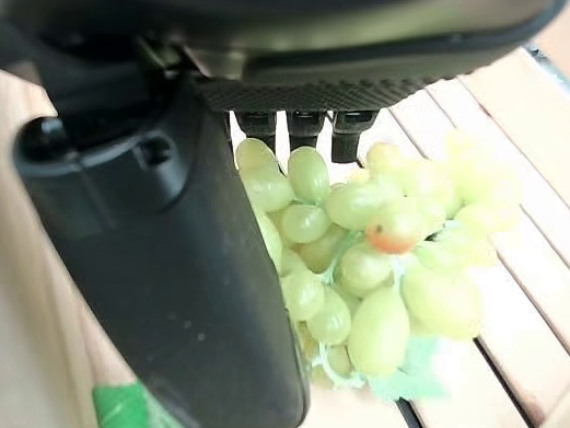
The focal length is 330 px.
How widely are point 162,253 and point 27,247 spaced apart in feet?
0.452

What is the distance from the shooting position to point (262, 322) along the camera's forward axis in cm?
7.9

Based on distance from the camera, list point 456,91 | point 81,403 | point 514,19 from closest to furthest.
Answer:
point 514,19 → point 81,403 → point 456,91

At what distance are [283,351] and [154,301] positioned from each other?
40 mm

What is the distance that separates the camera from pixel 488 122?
318 millimetres

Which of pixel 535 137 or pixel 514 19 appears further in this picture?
pixel 535 137

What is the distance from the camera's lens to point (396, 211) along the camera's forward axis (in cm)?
13.7

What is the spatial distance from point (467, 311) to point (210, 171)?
0.138 m

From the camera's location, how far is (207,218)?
0.201 feet

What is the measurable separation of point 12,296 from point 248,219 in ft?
0.402

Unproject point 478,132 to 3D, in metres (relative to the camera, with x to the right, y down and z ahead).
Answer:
(0.189, -0.079, 0.323)

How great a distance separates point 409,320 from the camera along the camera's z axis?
14.8cm

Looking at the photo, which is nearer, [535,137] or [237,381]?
[237,381]

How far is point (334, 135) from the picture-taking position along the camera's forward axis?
132 millimetres

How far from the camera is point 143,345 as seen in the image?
0.070 meters

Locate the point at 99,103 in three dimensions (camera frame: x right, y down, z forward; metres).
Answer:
(-0.031, -0.018, 0.053)

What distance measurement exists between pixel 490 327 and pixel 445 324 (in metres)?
0.111

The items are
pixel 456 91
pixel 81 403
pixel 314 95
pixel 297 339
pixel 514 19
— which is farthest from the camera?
pixel 456 91

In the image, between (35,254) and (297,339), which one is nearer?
(297,339)

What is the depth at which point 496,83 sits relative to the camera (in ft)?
1.007

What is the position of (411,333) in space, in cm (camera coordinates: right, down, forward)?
(5.9, 5.5, 15.4)

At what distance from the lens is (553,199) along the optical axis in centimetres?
29.0
